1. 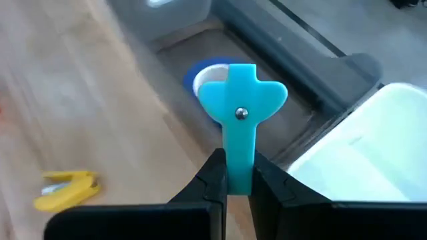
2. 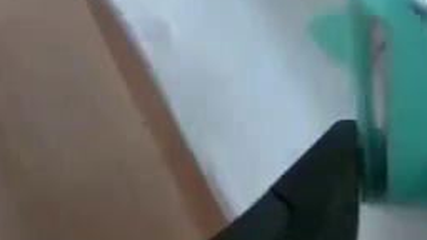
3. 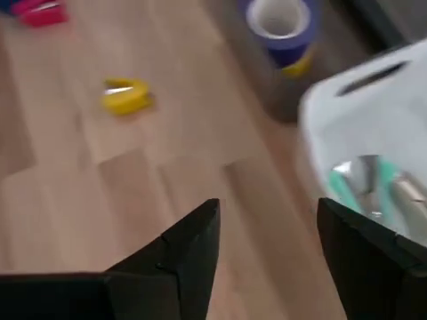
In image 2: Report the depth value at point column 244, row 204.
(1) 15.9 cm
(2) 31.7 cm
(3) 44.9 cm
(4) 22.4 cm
(1) 15.9 cm
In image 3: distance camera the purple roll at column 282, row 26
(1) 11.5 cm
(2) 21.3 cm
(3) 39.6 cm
(2) 21.3 cm
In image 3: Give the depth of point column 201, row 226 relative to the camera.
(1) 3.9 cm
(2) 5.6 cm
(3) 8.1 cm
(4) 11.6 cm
(3) 8.1 cm
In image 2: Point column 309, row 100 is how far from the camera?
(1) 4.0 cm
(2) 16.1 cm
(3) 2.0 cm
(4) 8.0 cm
(2) 16.1 cm
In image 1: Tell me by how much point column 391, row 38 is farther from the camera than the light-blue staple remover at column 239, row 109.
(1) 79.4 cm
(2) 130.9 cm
(2) 130.9 cm
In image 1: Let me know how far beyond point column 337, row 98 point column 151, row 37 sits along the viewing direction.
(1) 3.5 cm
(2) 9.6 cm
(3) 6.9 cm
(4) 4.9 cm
(4) 4.9 cm
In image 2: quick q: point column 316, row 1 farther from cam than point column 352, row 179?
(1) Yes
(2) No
(1) Yes
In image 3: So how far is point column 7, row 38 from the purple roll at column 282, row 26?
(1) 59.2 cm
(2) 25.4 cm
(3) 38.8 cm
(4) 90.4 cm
(2) 25.4 cm
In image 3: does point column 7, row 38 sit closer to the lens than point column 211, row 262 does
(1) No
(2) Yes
(1) No
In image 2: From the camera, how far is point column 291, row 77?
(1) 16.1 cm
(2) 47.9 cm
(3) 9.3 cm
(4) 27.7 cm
(1) 16.1 cm
